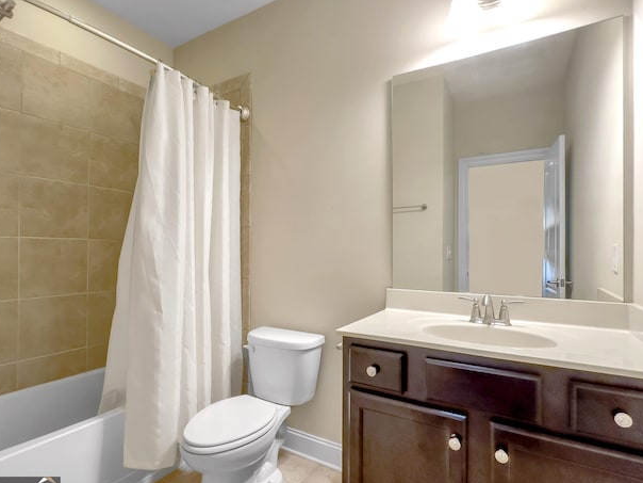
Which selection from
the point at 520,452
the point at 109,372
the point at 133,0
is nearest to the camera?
the point at 520,452

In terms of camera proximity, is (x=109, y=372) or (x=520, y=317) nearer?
(x=520, y=317)

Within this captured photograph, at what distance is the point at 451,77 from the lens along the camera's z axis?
1527mm

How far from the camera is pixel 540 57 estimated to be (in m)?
1.35

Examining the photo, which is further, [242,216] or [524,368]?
[242,216]

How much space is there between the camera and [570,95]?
132 centimetres

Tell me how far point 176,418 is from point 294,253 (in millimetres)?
1001

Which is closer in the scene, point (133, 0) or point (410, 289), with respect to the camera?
point (410, 289)

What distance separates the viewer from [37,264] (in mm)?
1841

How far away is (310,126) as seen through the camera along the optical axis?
1.92m

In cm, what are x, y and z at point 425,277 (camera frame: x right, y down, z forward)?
(49, 17, 157)

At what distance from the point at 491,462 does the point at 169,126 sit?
5.97 feet

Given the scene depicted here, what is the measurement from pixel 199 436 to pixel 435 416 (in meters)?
0.91

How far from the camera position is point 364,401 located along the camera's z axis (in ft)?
3.82

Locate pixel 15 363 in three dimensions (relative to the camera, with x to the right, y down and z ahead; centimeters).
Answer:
(-161, 64, 176)

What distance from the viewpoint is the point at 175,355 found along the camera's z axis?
60.1 inches

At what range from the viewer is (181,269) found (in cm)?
157

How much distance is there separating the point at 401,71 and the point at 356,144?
0.40m

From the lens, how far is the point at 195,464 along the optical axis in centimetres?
128

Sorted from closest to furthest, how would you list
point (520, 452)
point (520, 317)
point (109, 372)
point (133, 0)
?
1. point (520, 452)
2. point (520, 317)
3. point (109, 372)
4. point (133, 0)

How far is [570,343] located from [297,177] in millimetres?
1478

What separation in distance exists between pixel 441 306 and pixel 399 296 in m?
0.19

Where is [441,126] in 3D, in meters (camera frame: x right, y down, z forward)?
(0.56, -0.54, 1.57)
